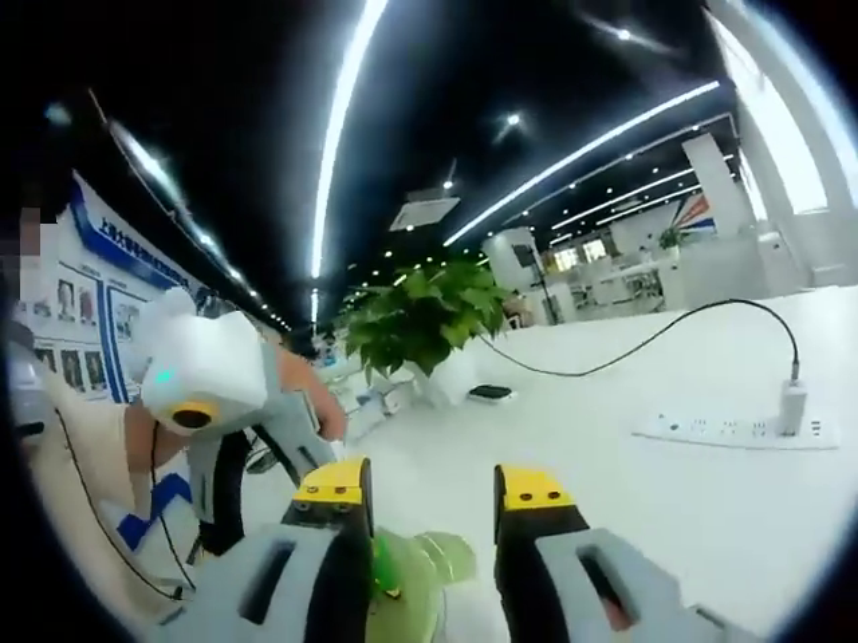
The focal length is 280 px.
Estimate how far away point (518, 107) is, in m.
2.303
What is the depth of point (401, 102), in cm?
196.2
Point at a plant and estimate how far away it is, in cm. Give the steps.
Pixel: (416, 320)
Edges: (348, 350), (507, 291)
Apparent span = √((507 − 348)² + (350 − 291)²) = 170 px
Real span ≈ 34.0 cm
Depth = focal length × real span / apparent span = 280 × 34.0 / 170 = 56.0 cm
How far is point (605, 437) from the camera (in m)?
0.301
